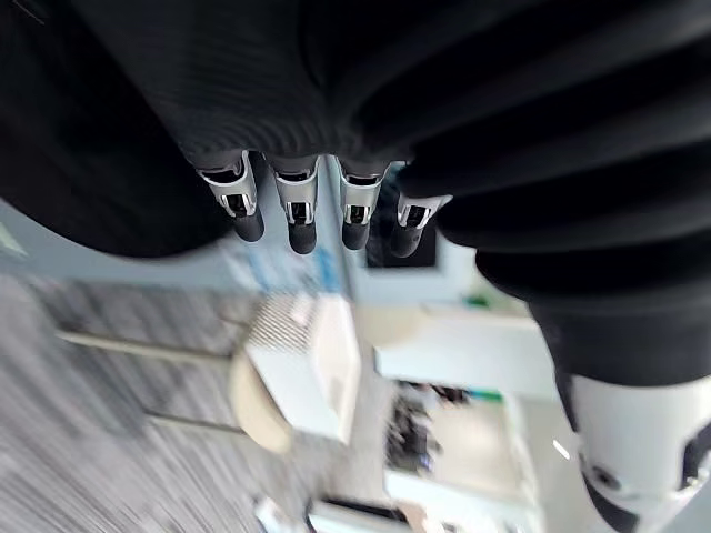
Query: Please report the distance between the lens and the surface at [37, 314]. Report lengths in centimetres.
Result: 76.0
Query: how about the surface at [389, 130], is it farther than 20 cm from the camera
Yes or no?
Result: No
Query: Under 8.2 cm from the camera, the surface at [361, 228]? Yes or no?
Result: No
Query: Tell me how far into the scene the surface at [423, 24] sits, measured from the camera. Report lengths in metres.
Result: 0.049
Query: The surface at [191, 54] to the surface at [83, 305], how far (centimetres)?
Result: 105.7
